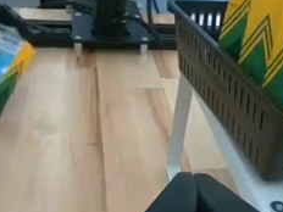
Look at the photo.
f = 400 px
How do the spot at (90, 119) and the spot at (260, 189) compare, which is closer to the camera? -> The spot at (260, 189)
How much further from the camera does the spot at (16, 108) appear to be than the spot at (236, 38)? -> 27.7 cm
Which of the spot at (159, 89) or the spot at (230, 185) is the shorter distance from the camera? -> The spot at (230, 185)
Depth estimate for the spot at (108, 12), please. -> 65.6 cm
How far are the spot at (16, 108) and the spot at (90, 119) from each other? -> 9.5 cm
